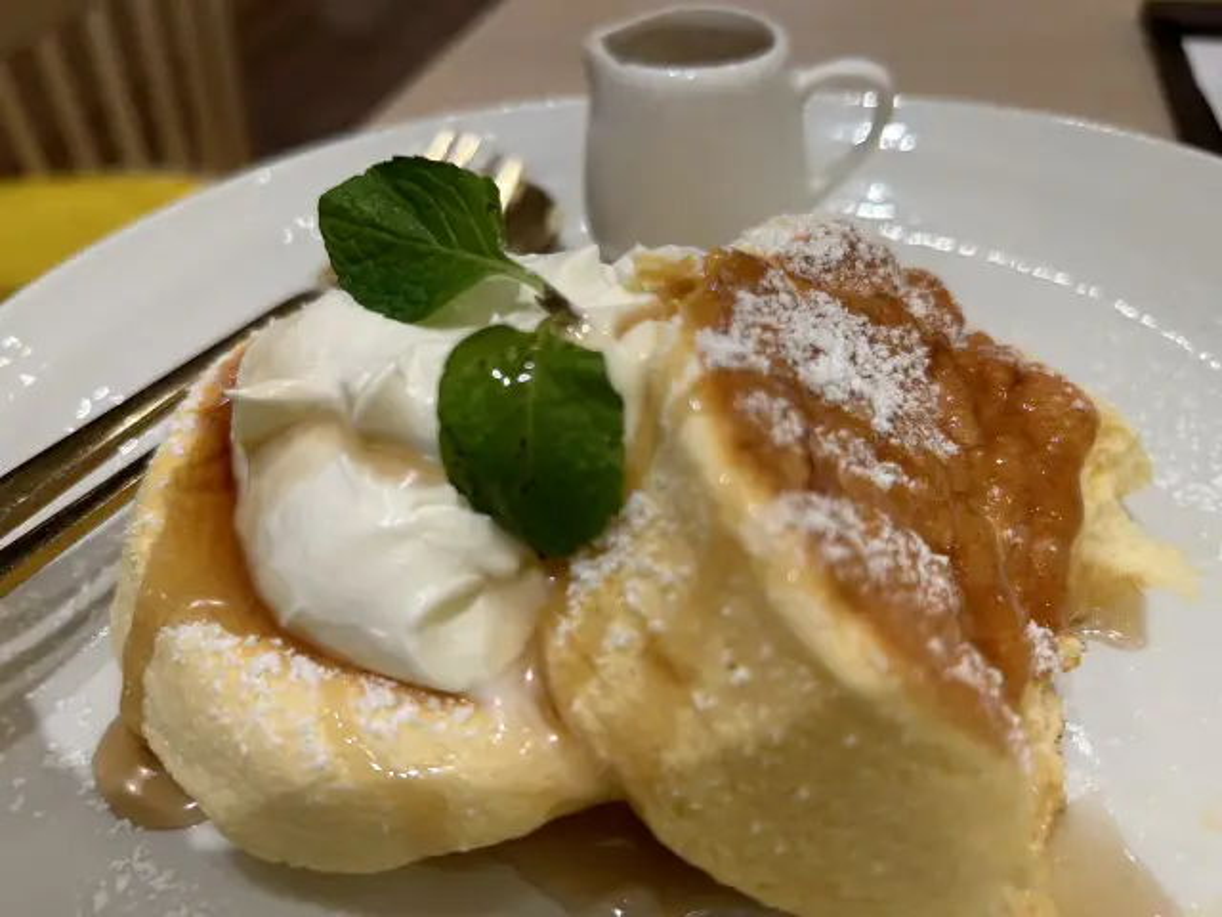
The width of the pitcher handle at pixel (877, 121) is 0.8 in.
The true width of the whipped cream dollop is 2.2 in.
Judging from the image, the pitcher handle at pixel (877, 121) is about 1.1 in long.
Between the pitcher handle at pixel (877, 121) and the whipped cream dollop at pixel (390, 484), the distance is 7.4 in.
